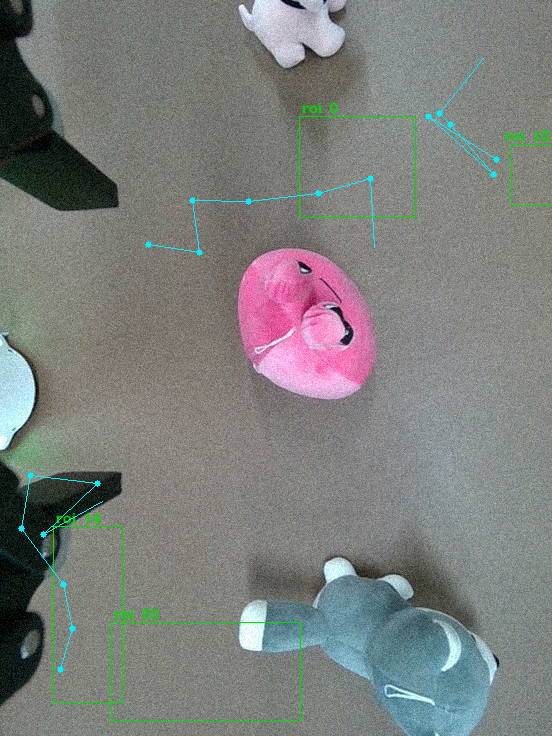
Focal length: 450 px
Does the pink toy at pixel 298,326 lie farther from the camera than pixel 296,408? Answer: no
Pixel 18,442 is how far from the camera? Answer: 0.717 m
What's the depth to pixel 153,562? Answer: 0.652 m
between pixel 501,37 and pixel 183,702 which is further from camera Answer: pixel 183,702
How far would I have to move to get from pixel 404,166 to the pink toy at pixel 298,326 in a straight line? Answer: 0.292 m
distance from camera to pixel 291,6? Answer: 0.532 m
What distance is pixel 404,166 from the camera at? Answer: 0.572 m
